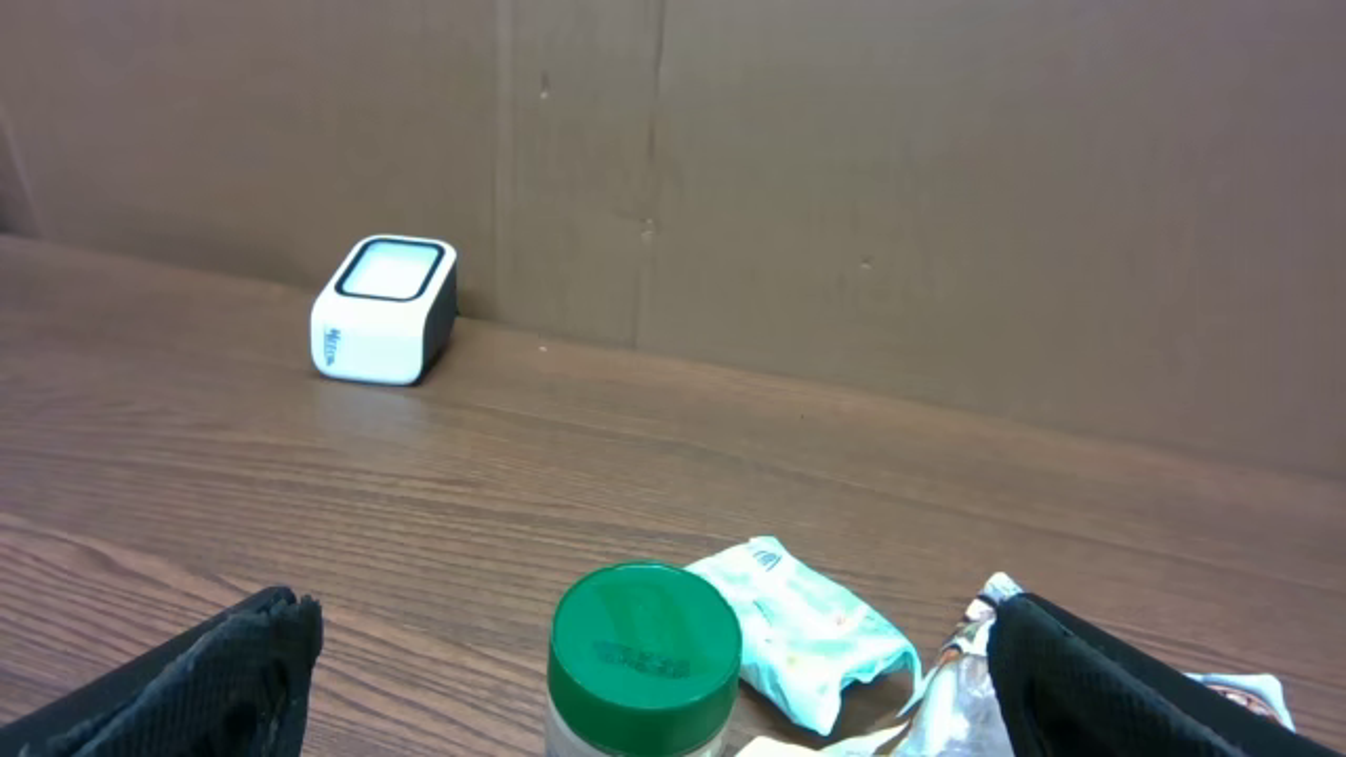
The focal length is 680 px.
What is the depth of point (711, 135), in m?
0.565
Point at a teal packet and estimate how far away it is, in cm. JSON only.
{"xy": [825, 644], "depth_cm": 30.1}
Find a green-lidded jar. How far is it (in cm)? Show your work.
Position in the image: (646, 638)
Edge pixels: (549, 659), (739, 659)
Size in the image = 739 − 549 = 190 px
True size ≈ 6.1 cm
Distance = focal length × true size / size in the image = 680 × 6.1 / 190 = 21.8 cm
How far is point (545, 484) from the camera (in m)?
0.441
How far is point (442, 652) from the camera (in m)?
0.312
